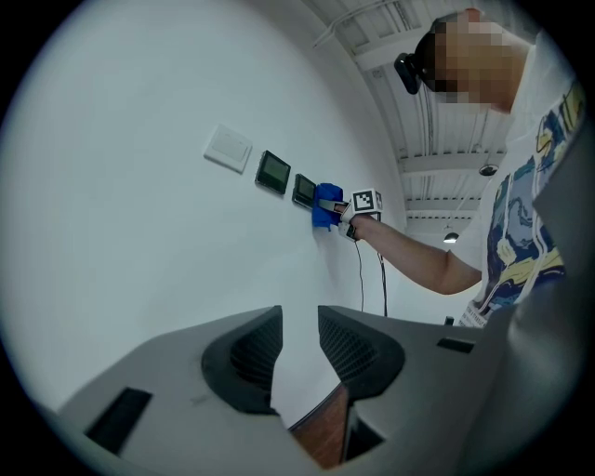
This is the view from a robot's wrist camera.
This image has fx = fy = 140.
Query: Say the depth of the surface at column 366, row 131. Round it.
Result: 91 cm
Query: Say the depth of the surface at column 289, row 304. Round it.
Result: 35 cm
Query: Say the depth of the surface at column 319, row 286. Round it.
Result: 44 cm
Query: Say the depth of the surface at column 218, row 219. Round it.
Result: 24 cm
Query: Say the depth of the surface at column 219, row 217. Round it.
Result: 24 cm
Query: Say the depth of the surface at column 386, row 185. Round it.
Result: 114 cm
Query: Give the depth of the surface at column 330, row 334 relative to the camera. Round it.
Result: 9 cm
Query: Straight-line distance, the surface at column 219, row 217 to the surface at column 386, row 185? Round it.
Result: 140 cm
